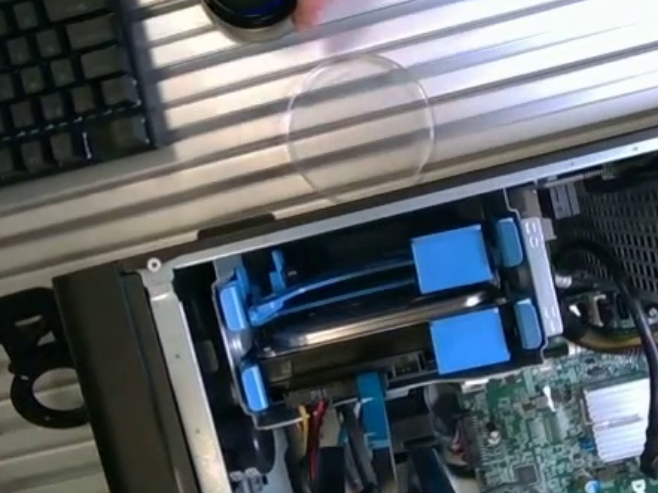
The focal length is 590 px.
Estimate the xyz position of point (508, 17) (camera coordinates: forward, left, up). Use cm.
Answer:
(36.4, -11.2, 14.3)

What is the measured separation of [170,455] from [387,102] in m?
0.25

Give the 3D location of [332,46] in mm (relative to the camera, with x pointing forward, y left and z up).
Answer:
(372, -2, 127)

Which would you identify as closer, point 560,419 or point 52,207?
point 560,419

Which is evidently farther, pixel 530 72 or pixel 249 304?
pixel 530 72

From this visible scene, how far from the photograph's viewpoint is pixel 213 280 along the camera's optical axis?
232mm

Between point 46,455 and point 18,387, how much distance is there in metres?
0.06

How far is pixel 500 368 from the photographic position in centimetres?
21.7

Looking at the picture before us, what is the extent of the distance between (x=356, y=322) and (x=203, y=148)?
0.20 meters

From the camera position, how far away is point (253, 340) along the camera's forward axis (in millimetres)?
244

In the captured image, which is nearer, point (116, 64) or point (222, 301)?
point (222, 301)

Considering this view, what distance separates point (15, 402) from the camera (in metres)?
0.37

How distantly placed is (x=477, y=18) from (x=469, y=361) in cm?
24.1

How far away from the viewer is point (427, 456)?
0.426 ft

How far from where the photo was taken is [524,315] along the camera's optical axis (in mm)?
209

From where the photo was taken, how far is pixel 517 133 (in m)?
0.37

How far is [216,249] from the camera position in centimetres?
20.6

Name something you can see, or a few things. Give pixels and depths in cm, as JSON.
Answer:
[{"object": "ribbed silver table", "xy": [530, 18], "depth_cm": 36.3}, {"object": "disk", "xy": [366, 332], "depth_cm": 22.4}]
